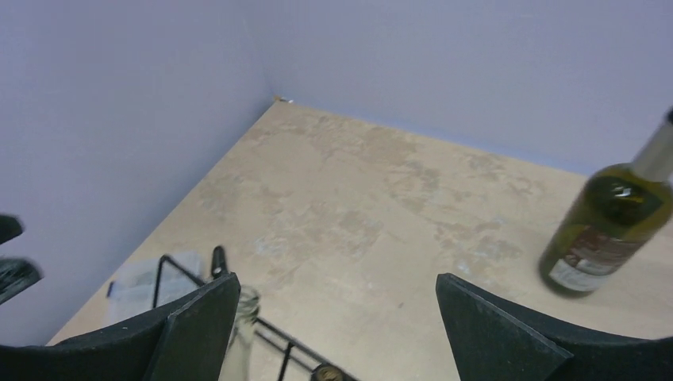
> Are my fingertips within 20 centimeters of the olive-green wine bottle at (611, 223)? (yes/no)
No
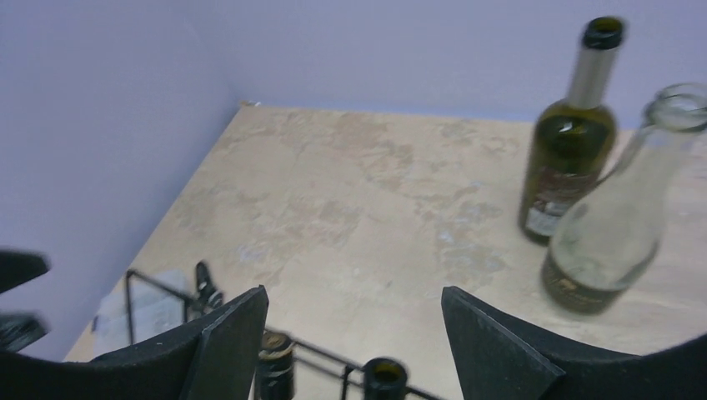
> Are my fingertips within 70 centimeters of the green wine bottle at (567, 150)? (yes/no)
Yes
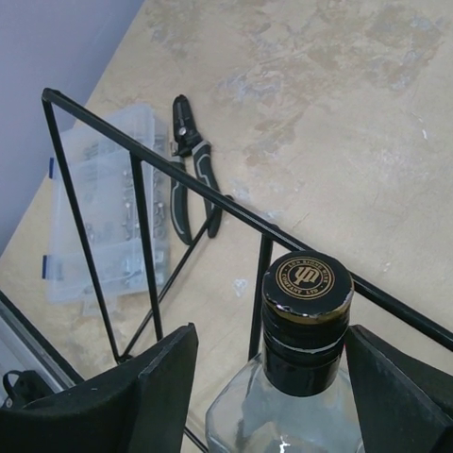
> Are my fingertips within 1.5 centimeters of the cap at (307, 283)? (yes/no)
No
